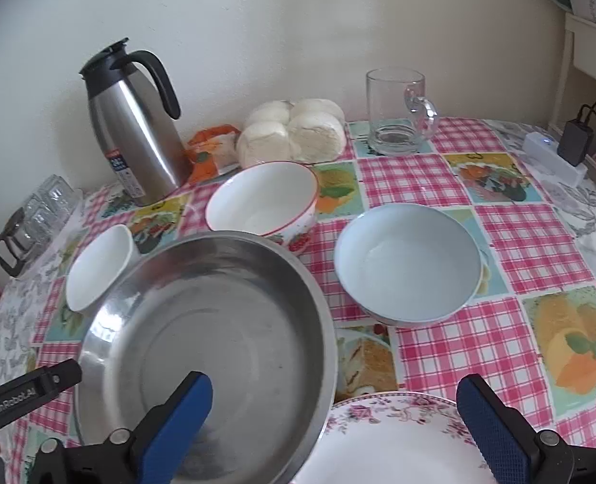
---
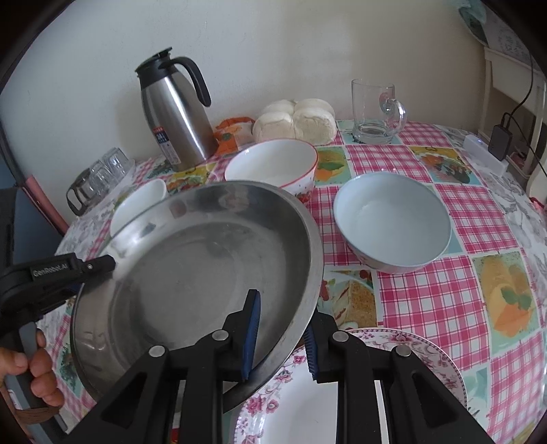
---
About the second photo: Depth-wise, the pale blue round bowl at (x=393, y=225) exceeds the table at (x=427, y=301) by 1.2 in.
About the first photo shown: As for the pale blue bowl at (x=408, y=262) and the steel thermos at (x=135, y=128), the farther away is the steel thermos.
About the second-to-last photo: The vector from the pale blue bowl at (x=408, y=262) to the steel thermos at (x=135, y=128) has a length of 16.1 in.
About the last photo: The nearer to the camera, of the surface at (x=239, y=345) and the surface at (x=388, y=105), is the surface at (x=239, y=345).
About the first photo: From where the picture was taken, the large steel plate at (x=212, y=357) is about 8.3 in away.
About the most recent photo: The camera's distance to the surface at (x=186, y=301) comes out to 6.2 in.
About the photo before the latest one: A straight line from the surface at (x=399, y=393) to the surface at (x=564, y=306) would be 7.7 in long.
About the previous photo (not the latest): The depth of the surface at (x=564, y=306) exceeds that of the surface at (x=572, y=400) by 2.2 in.
